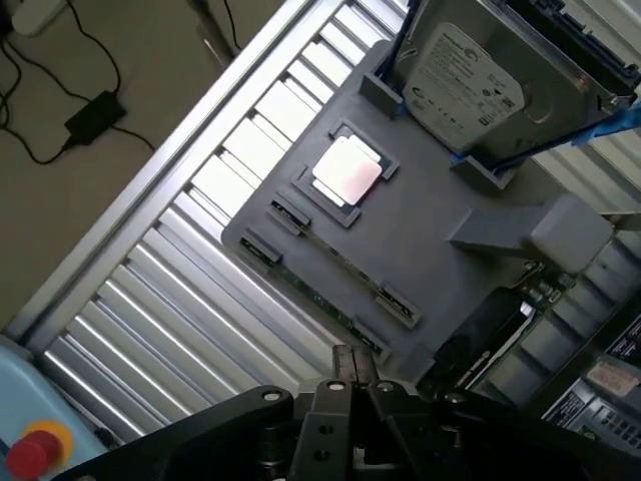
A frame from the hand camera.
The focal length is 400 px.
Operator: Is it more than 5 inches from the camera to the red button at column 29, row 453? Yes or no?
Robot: yes
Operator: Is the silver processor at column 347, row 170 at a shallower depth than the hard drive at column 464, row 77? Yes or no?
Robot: no
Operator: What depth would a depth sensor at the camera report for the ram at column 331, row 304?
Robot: around 12.4 inches
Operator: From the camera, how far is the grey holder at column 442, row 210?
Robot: around 12.3 inches
